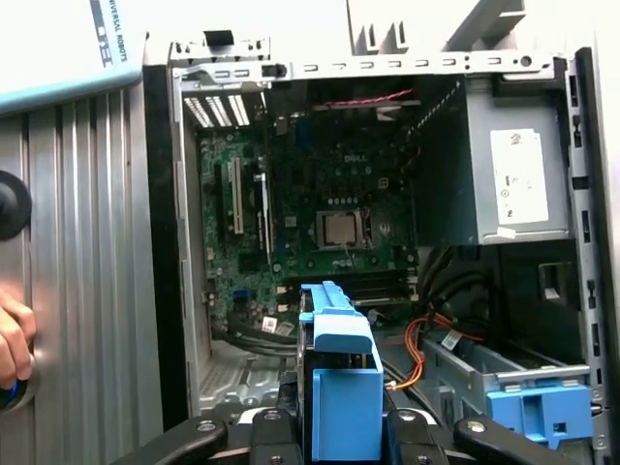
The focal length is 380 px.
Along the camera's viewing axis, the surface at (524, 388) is 305 millimeters out.
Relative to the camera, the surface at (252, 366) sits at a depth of 394 millimeters.
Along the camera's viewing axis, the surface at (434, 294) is 437 millimeters out.
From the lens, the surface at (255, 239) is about 442 millimeters away.
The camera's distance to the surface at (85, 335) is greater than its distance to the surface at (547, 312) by 74 millimeters.
